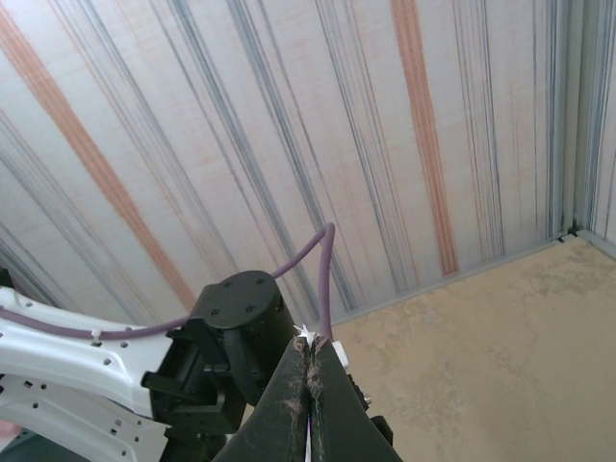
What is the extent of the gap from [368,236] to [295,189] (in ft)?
0.581

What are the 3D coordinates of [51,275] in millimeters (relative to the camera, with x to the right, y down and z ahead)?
(-463, 86, 684)

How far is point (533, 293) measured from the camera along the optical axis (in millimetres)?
643

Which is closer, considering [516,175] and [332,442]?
[332,442]

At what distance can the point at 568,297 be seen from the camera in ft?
2.016

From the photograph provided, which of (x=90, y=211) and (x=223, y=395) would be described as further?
(x=90, y=211)

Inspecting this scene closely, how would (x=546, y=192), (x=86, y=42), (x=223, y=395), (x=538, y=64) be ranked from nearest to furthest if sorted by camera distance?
(x=223, y=395), (x=86, y=42), (x=538, y=64), (x=546, y=192)

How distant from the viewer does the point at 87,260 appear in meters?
0.678

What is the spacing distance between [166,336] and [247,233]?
0.373 m

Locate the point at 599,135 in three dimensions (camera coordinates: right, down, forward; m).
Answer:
(0.495, -0.158, 0.634)

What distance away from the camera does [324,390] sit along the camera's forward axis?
70mm

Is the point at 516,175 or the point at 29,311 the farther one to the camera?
the point at 516,175

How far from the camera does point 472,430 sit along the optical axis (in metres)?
0.502

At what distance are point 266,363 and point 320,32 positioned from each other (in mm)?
475

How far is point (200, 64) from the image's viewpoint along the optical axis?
1.788ft

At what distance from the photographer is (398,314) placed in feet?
2.316

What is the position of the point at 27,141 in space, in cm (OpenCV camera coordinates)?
(-41.7, -13.1, 56.3)

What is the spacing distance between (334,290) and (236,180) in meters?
0.312

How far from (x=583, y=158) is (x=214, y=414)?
737mm

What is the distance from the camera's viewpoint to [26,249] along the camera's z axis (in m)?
0.652

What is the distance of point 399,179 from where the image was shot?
2.249 feet

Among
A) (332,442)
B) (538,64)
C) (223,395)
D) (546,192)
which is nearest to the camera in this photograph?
(332,442)

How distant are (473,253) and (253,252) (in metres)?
0.455
